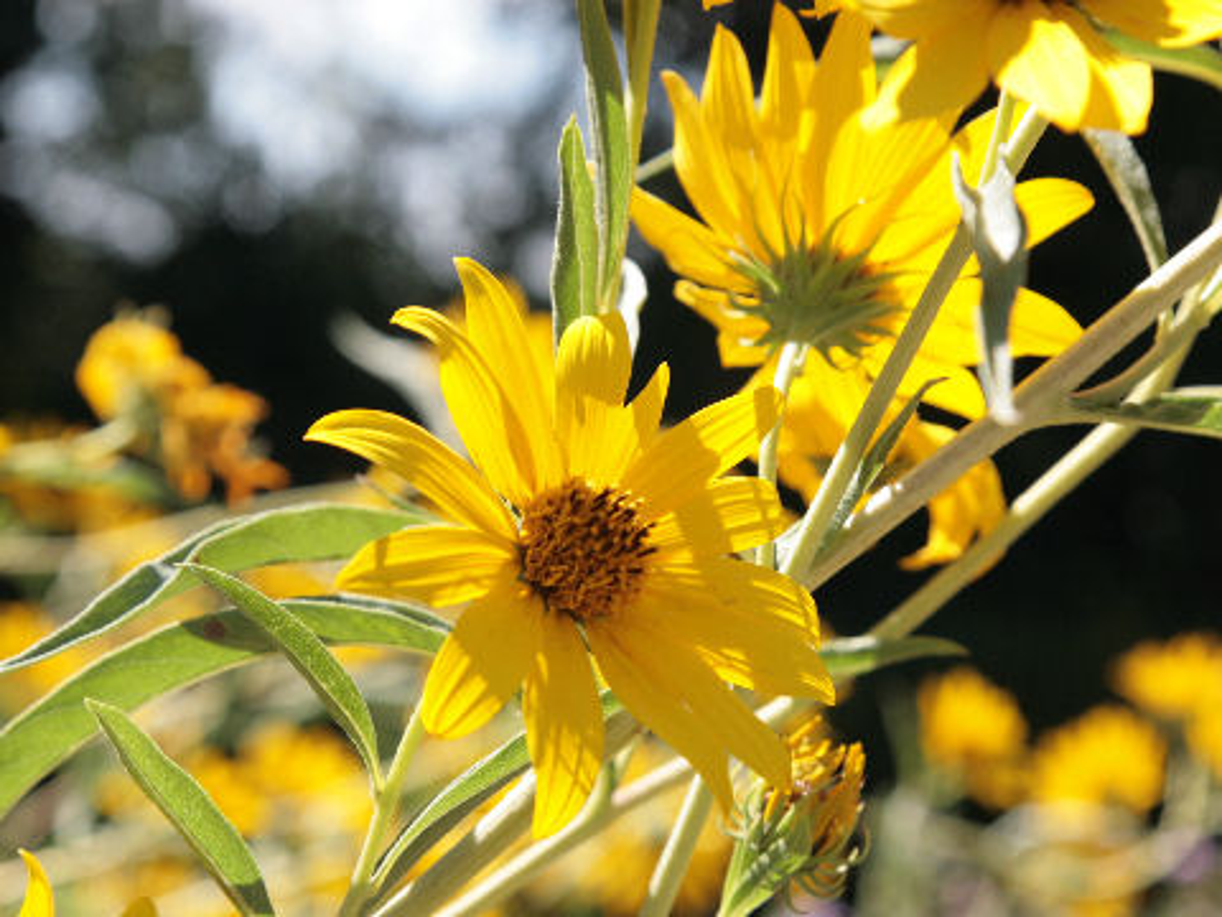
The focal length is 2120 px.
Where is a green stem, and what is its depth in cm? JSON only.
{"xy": [899, 355], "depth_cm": 26.5}
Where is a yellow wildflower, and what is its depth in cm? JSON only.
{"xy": [589, 551], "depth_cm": 29.4}
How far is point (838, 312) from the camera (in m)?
0.330
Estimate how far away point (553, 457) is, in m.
0.302
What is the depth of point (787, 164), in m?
0.329
